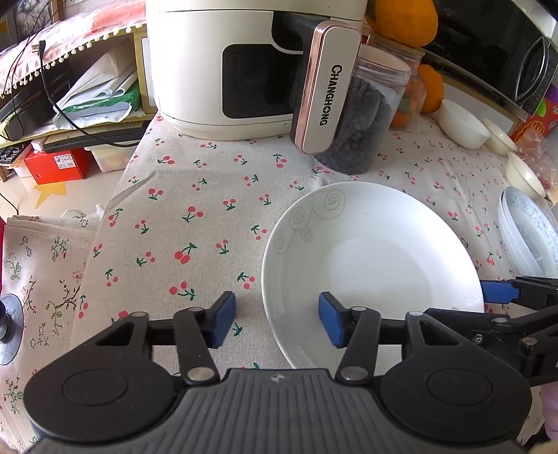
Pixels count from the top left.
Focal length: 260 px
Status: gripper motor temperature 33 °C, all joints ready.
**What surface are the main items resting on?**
They are on a table covered with a pale cloth patterned with small red cherries.

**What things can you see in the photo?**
White dishes and bowls, a white and black appliance, a jar with dark contents, orange round objects, a red box, a cable and a black gripper.

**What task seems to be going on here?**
A gripper seems to be picking up or setting down a white dish on a table.

**What's the range from the camera to point (x=374, y=226) (centimeters)?**
20 cm

**Tell me the distance from the camera to the dark jar at (x=363, y=115). (in centimeters)**
20 cm

**nearer the camera? point (x=376, y=41) or the air fryer at (x=244, y=70)**
the air fryer at (x=244, y=70)

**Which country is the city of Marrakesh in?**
Marrakesh is in Morocco.

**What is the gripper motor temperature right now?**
The gripper motor temperature is 33 °C.

**depth of the white plate at (x=370, y=265)
(in centimeters)**
19 cm

